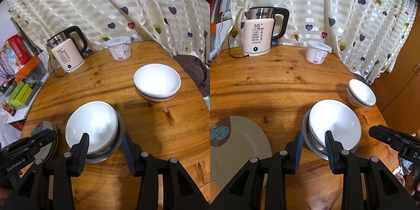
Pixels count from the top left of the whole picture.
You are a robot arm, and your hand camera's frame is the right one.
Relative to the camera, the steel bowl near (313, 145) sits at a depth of 157 millimeters.
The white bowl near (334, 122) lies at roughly 197 millimeters from the camera.
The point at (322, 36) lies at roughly 568 millimeters from the camera.
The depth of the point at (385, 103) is 852 millimeters.
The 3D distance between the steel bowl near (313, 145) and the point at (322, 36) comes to 683 millimeters.
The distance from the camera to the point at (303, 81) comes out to 325 millimeters.
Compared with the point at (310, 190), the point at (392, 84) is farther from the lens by 618 millimeters.
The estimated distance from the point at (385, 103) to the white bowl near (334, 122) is 960 millimeters.
